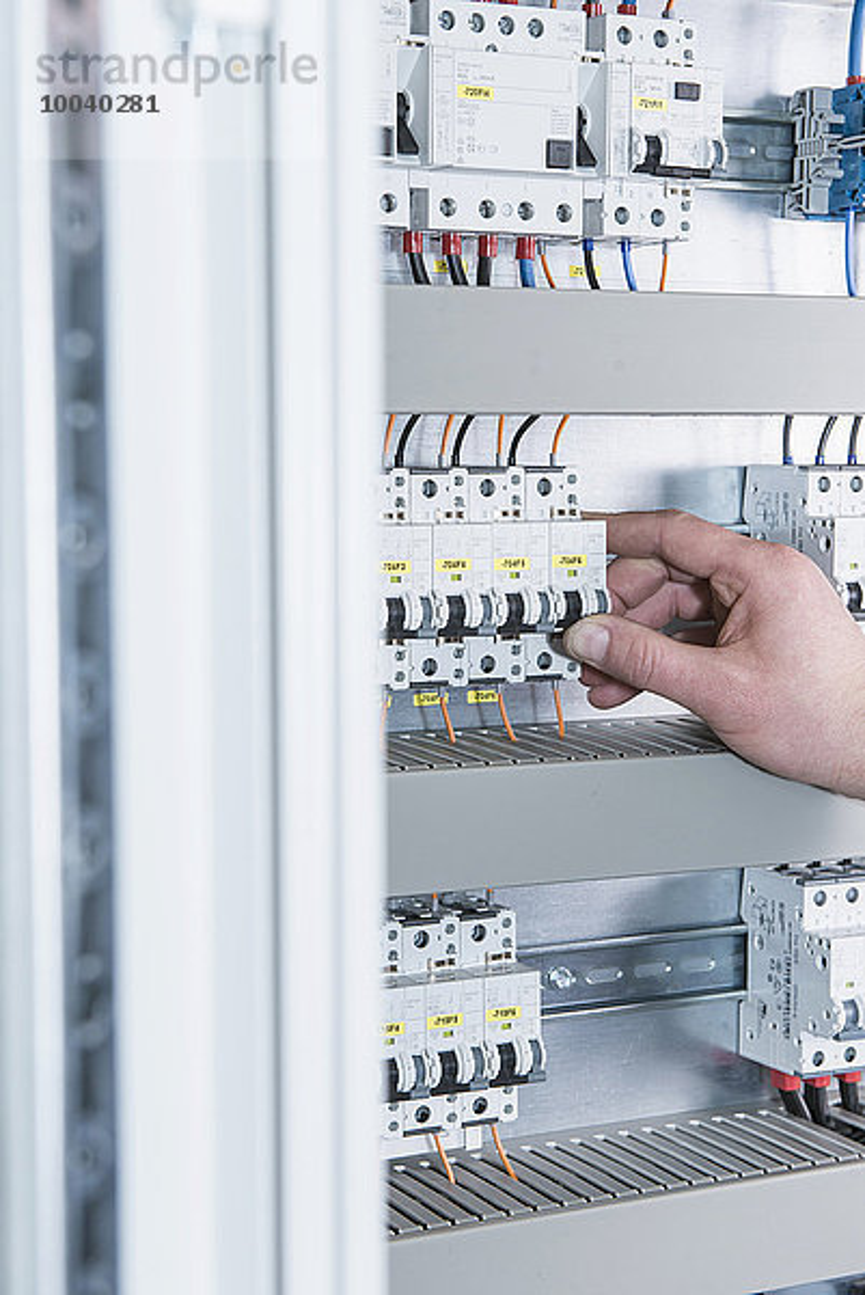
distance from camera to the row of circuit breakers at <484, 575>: 96.9 centimetres
